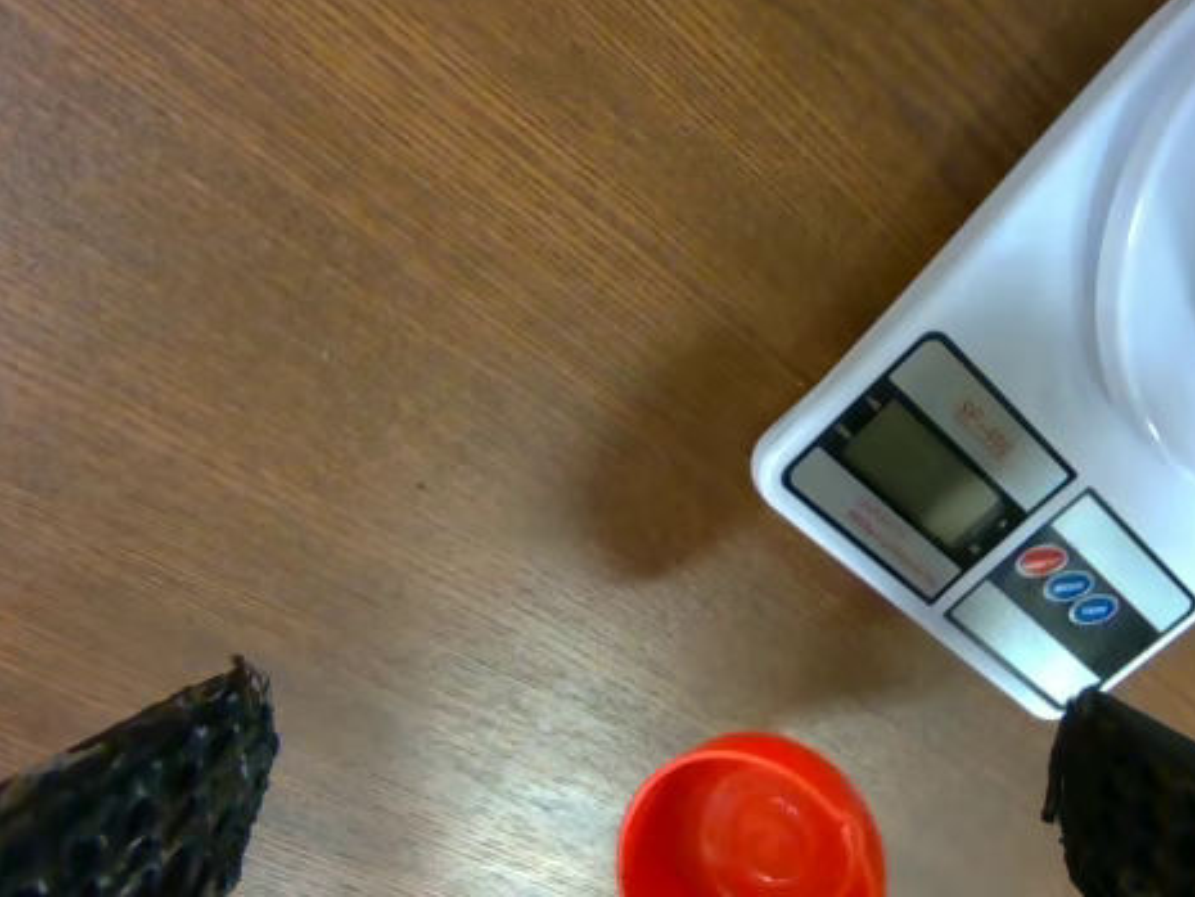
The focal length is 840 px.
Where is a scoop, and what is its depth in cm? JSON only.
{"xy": [751, 821], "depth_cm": 19.3}
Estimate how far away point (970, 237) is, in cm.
20.5
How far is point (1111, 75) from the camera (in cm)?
20.0
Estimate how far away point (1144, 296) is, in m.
0.201
